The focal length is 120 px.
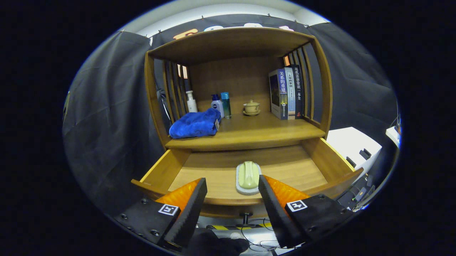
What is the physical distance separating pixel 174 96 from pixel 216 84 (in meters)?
0.266

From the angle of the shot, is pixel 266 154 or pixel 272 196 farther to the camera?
pixel 266 154

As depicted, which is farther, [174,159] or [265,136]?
[174,159]

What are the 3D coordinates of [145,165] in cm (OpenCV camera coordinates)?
(-71.3, 31.1, 73.7)

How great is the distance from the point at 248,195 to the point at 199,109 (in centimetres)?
57.7

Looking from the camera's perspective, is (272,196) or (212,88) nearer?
(272,196)

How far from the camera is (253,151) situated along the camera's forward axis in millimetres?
463

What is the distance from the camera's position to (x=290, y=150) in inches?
16.62

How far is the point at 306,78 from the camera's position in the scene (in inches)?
13.37

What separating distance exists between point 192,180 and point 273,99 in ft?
1.763

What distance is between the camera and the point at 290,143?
44.5cm

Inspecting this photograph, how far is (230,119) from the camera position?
21.95 inches

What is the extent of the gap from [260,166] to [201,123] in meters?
0.255

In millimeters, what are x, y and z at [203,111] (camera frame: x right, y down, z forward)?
(-169, -146, 667)

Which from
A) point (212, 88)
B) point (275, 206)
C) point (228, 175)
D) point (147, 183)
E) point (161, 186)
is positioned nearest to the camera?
point (275, 206)

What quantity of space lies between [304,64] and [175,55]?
0.520 meters

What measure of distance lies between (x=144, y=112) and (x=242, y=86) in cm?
82.1

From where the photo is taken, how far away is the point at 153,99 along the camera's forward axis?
284 mm

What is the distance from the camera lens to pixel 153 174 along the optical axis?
0.820ft

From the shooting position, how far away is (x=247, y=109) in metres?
0.556

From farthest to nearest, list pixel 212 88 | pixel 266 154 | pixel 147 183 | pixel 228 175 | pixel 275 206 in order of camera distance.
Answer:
pixel 212 88 > pixel 266 154 > pixel 228 175 > pixel 147 183 > pixel 275 206

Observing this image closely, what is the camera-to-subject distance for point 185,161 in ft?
1.450

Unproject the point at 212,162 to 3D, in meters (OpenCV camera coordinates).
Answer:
(-0.075, 0.129, 0.430)
